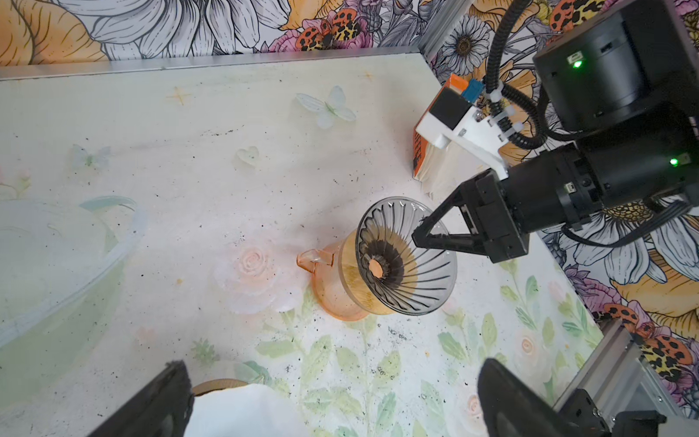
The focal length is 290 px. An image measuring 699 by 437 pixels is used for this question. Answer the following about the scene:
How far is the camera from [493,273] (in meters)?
0.55

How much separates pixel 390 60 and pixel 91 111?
1.900 ft

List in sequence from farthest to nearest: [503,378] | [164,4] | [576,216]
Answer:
[164,4], [576,216], [503,378]

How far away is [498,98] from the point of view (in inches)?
10.12

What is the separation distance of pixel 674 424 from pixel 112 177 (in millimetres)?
694

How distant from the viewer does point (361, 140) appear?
55.1cm

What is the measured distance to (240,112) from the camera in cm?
46.9

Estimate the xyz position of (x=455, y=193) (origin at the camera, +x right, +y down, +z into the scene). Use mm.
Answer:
(97, -22, 277)

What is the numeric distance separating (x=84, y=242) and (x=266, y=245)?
0.665 ft

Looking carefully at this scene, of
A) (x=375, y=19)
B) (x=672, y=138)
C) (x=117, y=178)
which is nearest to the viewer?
(x=672, y=138)

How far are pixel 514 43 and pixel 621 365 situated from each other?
0.64 metres

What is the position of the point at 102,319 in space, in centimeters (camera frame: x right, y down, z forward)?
(-26.3, 10.0, 30.4)

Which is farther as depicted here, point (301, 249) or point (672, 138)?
point (301, 249)

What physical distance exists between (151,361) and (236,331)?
8.7 cm

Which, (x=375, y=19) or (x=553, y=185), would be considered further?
(x=375, y=19)

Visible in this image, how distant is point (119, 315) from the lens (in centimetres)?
31.1

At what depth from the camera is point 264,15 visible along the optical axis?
0.50m

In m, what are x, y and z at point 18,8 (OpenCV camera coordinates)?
(-0.402, -0.238, 0.331)

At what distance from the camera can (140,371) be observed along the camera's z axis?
301 millimetres

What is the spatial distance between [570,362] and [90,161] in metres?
0.80

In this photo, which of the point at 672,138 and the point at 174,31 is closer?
the point at 672,138

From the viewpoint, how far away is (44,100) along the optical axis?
1.179 feet

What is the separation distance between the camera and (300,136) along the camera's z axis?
0.50m
